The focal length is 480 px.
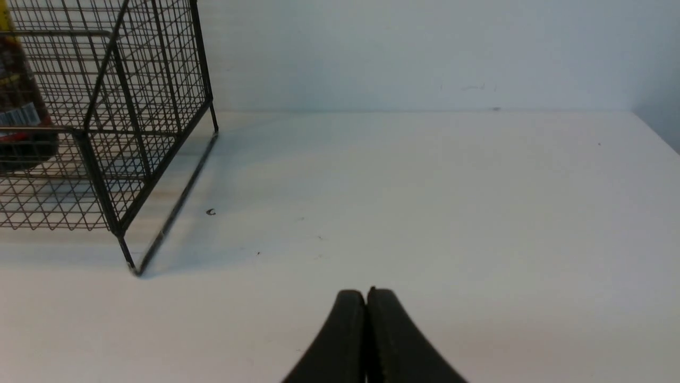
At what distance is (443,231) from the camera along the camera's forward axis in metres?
0.38

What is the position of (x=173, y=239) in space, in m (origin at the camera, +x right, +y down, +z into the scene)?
(-0.142, 0.032, 0.388)

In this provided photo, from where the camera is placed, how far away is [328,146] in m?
0.51

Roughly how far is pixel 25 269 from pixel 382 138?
34.3 cm

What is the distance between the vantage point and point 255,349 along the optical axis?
29.5 cm

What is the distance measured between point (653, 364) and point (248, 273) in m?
0.26

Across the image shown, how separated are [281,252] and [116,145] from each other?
0.26m

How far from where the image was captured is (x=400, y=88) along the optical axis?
0.56 meters

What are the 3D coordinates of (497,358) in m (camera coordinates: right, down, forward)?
(0.086, 0.092, 0.283)

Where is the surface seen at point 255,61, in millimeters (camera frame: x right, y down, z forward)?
(-108, -157, 547)

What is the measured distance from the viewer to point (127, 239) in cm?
38.9

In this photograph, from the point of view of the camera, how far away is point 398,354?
84 mm

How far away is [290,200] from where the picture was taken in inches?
16.90

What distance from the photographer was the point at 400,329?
93 mm

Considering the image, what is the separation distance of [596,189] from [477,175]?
0.336 ft

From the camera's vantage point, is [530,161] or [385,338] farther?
[530,161]

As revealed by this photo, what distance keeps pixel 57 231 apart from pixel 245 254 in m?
0.17

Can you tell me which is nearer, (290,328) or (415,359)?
(415,359)

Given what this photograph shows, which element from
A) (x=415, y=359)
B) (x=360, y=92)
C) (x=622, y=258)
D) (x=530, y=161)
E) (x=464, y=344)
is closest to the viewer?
(x=415, y=359)

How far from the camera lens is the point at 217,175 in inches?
18.41

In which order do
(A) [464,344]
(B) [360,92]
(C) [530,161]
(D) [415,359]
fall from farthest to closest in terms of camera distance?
(B) [360,92] → (C) [530,161] → (A) [464,344] → (D) [415,359]

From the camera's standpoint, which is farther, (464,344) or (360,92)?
(360,92)

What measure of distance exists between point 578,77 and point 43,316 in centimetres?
55.9
